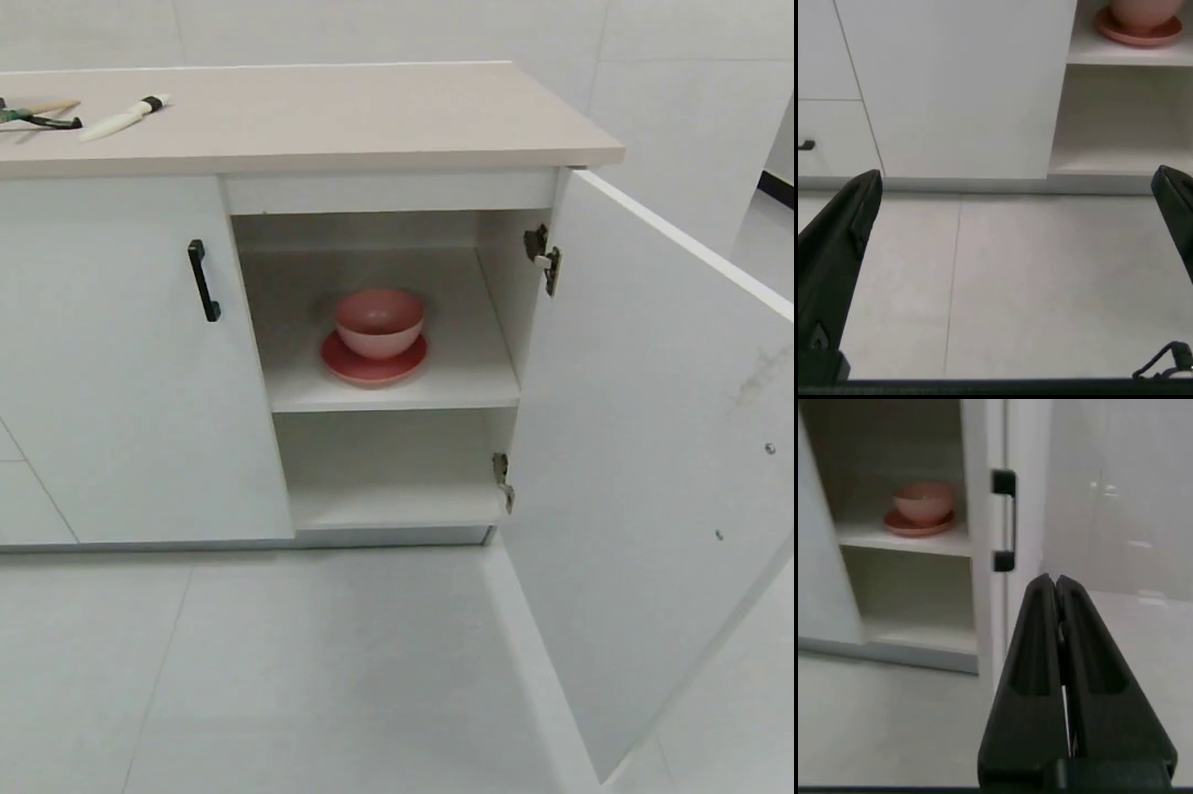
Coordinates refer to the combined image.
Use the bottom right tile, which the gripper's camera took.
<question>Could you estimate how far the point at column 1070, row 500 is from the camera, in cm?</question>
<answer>124.5 cm</answer>
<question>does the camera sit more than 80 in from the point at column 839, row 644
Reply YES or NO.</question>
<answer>NO</answer>
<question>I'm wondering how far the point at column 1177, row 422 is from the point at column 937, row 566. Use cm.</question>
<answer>87.4 cm</answer>
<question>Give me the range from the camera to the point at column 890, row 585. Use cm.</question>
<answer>115.0 cm</answer>
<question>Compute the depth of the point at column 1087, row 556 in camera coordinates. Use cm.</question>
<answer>135.5 cm</answer>
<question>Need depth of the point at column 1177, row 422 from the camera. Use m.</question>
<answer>1.021 m</answer>
